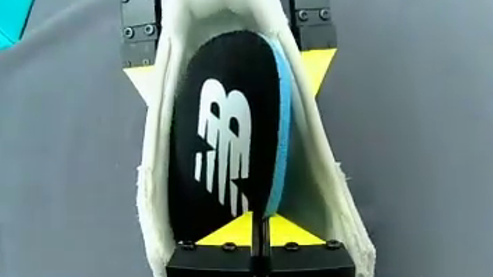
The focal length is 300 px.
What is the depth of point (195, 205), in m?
0.110
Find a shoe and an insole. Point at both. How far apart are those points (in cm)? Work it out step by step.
Shoe: pixel (223, 11), depth ≈ 12.0 cm
Insole: pixel (251, 98), depth ≈ 10.9 cm
Difference in the image plane ≈ 3.9 cm
Depth difference = 12.0 - 10.9 = 1.1 cm
Distance = √(difference in the image plane² + depth difference²) = √(3.9² + 1.1²) = 4.1 cm
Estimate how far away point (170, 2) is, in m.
0.107
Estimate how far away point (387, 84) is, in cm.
20.9
